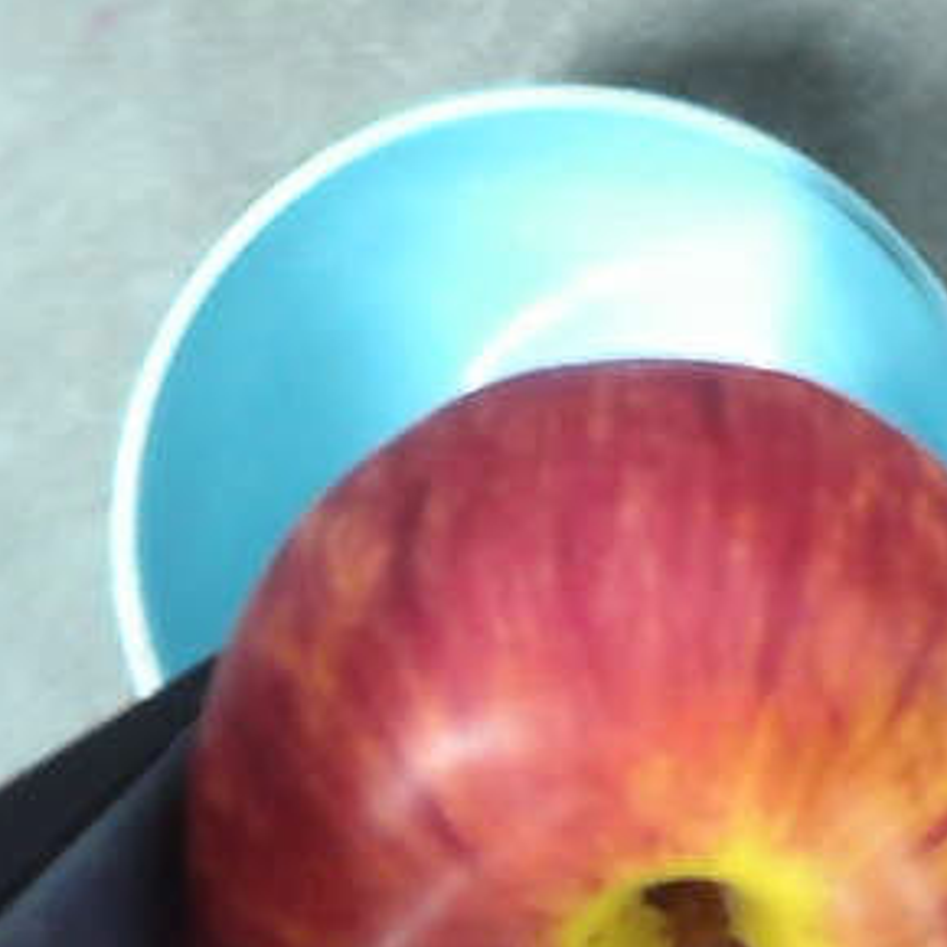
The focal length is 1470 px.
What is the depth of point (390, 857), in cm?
8.9
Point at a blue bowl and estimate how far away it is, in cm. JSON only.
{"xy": [504, 230], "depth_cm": 21.6}
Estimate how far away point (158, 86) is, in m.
0.245
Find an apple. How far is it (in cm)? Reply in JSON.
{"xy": [651, 733], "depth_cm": 8.9}
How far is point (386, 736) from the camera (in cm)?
9.0
